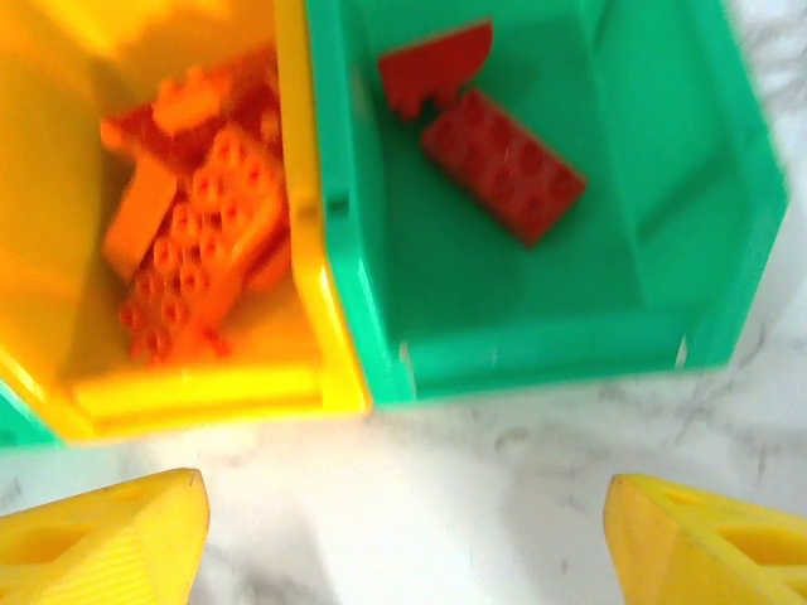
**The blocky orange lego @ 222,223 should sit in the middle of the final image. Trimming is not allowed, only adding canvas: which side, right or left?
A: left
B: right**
A

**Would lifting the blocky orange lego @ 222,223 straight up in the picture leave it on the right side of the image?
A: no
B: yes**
A

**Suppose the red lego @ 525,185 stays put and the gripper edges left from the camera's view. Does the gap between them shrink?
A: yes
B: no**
B

